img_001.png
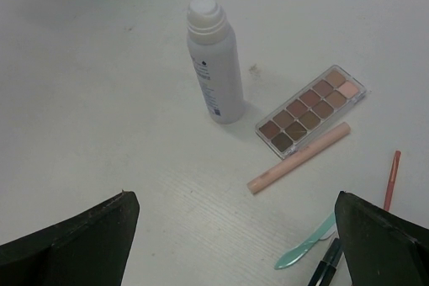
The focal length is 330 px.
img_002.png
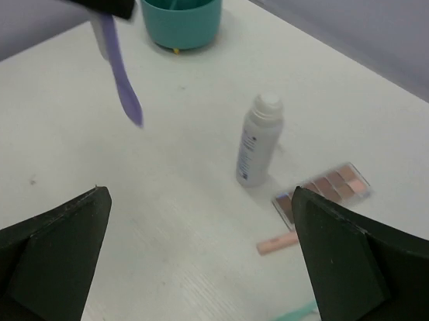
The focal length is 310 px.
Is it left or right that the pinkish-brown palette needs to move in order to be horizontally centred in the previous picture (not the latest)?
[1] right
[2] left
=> [2] left
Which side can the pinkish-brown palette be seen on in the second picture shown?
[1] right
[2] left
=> [1] right
